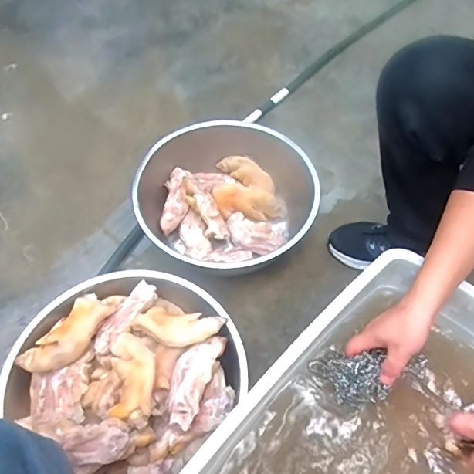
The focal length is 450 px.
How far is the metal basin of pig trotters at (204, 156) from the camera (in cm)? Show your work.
Opposite edges: (131, 197), (320, 197)
Actual size ≈ 42.5 cm
Apparent size = 320 - 131 = 189 px
Distance from the camera = focal length * actual size / apparent size = 450 * 42.5 / 189 = 101.2 cm
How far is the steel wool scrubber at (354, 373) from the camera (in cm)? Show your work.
Opposite edges: (333, 388), (388, 388)
Actual size ≈ 7.7 cm
Apparent size = 388 - 333 = 55 px
Distance from the camera = focal length * actual size / apparent size = 450 * 7.7 / 55 = 63.0 cm
